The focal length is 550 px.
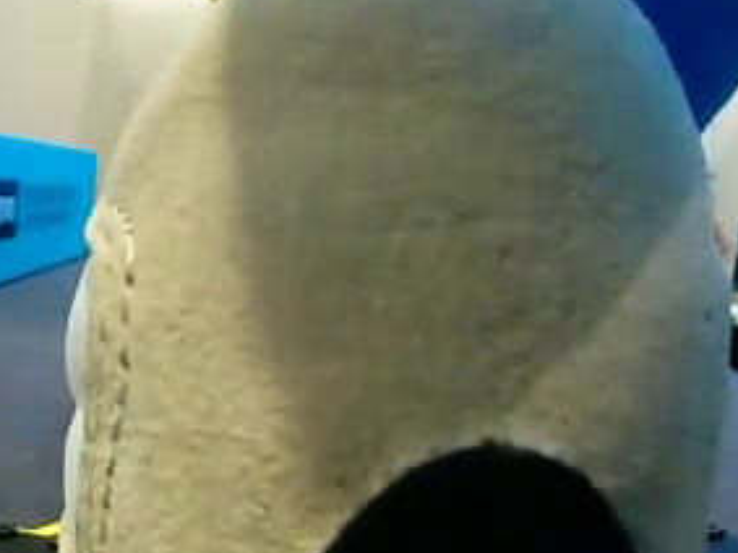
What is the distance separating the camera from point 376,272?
0.166 ft

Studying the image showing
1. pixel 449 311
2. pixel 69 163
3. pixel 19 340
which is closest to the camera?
pixel 449 311

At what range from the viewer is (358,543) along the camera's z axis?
4.8 cm

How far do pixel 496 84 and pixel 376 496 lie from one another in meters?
0.042

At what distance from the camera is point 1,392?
0.713 feet

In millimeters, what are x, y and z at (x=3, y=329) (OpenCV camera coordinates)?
(-243, 34, 309)

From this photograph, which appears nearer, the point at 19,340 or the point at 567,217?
the point at 567,217

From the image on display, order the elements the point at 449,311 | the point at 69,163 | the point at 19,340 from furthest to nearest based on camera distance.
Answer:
1. the point at 69,163
2. the point at 19,340
3. the point at 449,311

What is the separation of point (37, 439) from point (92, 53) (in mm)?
2762

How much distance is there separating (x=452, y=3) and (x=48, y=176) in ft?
1.944

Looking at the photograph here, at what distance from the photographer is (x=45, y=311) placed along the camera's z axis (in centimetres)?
37.1

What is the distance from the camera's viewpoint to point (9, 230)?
44.1cm

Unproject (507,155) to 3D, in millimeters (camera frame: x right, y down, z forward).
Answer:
(13, -12, 51)

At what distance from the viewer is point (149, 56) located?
2.356 m

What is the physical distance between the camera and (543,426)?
5.1 centimetres

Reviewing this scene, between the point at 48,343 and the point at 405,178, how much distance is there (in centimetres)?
32.6

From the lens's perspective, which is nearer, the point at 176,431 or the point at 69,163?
the point at 176,431

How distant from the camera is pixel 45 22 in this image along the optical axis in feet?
6.873

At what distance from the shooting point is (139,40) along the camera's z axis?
92.37 inches

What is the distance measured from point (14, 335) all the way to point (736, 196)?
289.9cm

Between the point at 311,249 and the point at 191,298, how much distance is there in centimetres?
1.3

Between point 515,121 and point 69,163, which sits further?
point 69,163

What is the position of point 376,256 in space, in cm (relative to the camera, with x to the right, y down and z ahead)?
(0.1, -0.2, 5.1)
